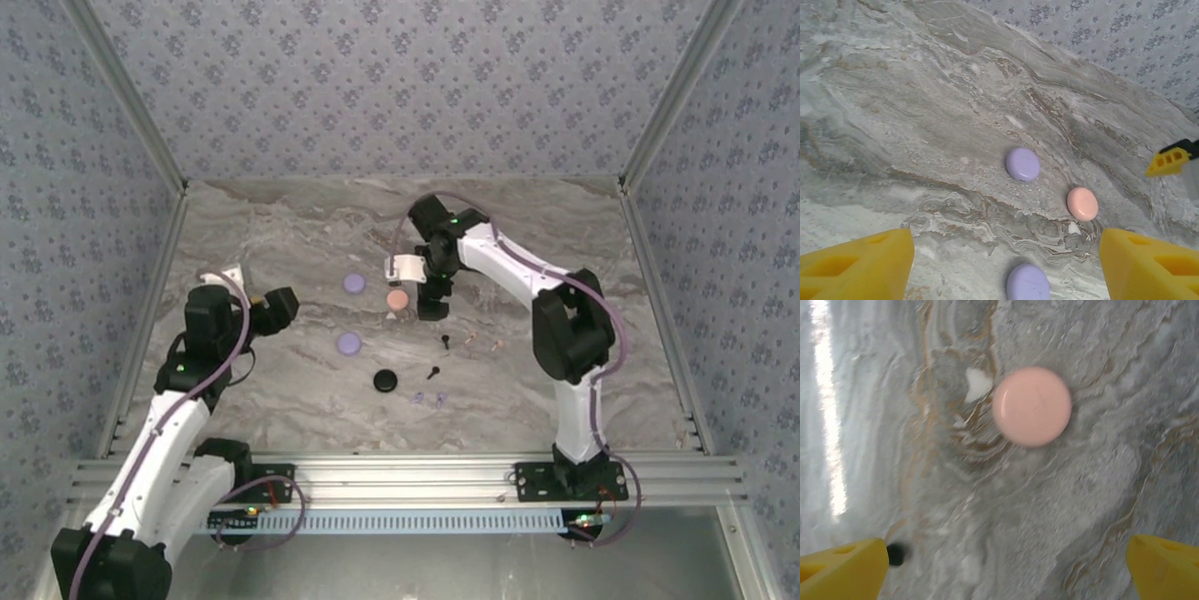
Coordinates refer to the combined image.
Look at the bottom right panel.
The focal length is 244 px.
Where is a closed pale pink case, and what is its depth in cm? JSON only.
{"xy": [1031, 407], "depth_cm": 14.6}
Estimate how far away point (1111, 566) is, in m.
0.19
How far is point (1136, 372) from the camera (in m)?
0.17
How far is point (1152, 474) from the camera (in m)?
0.18
